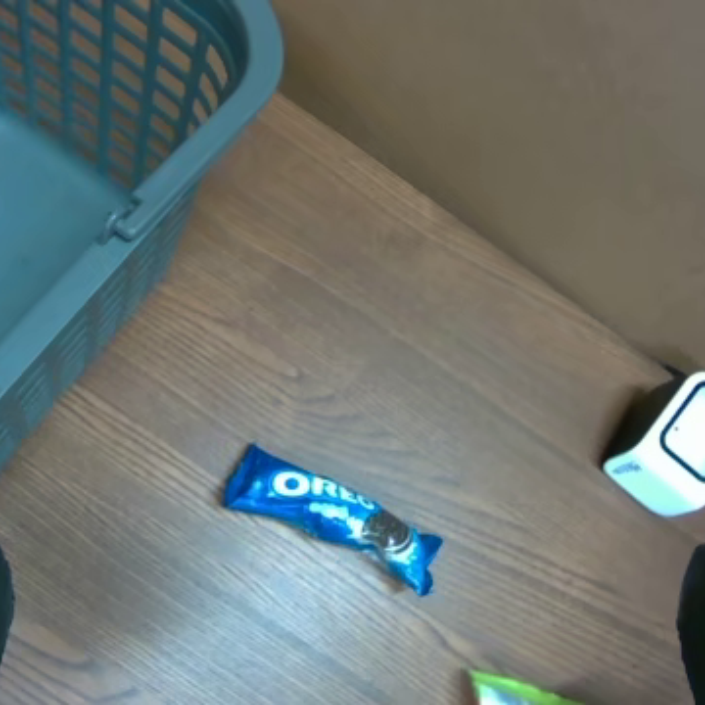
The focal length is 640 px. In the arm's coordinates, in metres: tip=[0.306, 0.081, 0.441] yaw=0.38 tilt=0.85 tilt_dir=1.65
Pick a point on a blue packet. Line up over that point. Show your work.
Blue packet: pixel (277, 490)
Spot straight below the gripper: (152, 580)
Gap right in the image ≈ 0.088 m
Gap up in the image ≈ 0.070 m
Image right, in the arm's axes = (cos(yaw), sin(yaw)) = (cos(0.38), sin(0.38)) = (0.929, 0.371)
Image up, in the arm's axes = (-sin(yaw), cos(yaw)) = (-0.371, 0.929)
Move = gap right × image right + gap up × image up = 0.088 × (0.929, 0.371) + 0.070 × (-0.371, 0.929) = (0.056, 0.098) m
Goal = tip + move = (0.306, 0.081) + (0.056, 0.098) = (0.362, 0.179) m
Distance to move = √(0.056² + 0.098²) = 0.113 m
Lined up before the move (within 0.02 m)? 0.113 ≥ 0.02, so no
